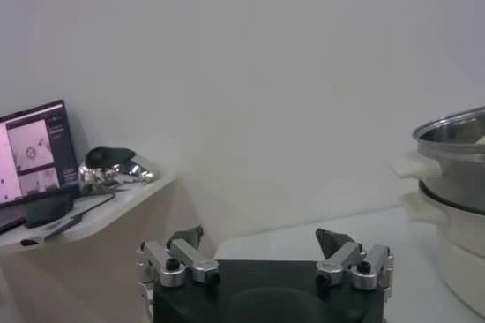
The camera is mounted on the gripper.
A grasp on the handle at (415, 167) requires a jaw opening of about 5.5 centimeters.
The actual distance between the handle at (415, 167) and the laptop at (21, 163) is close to 91.2 centimeters.
